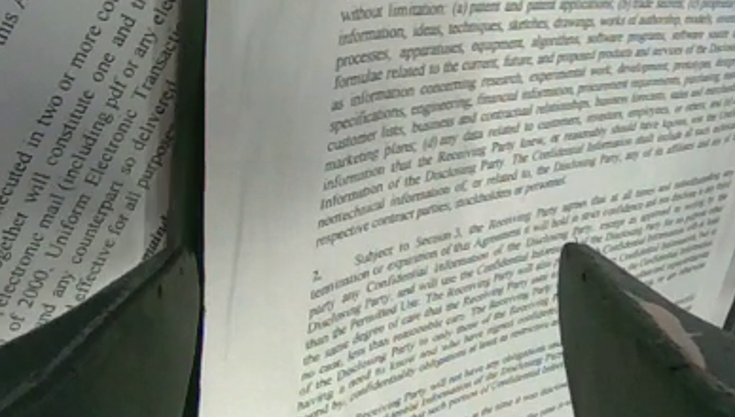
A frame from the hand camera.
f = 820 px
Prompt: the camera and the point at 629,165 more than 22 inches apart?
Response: no

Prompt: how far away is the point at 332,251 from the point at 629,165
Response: 3.8 inches

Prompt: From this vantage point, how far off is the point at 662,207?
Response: 9.7 inches

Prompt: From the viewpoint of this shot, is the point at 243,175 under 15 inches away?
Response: yes

